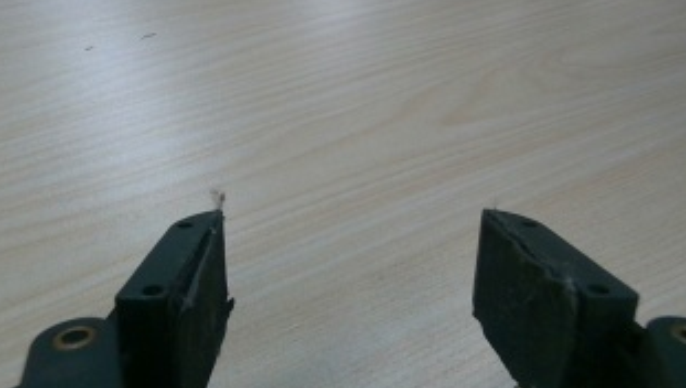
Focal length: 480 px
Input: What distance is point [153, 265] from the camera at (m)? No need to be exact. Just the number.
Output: 0.07
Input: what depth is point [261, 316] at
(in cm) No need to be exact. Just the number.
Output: 14
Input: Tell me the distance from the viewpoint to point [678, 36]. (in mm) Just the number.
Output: 290
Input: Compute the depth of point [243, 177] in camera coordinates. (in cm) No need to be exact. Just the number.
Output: 18
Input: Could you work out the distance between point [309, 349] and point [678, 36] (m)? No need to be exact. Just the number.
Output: 0.29
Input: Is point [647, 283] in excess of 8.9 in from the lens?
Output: No.
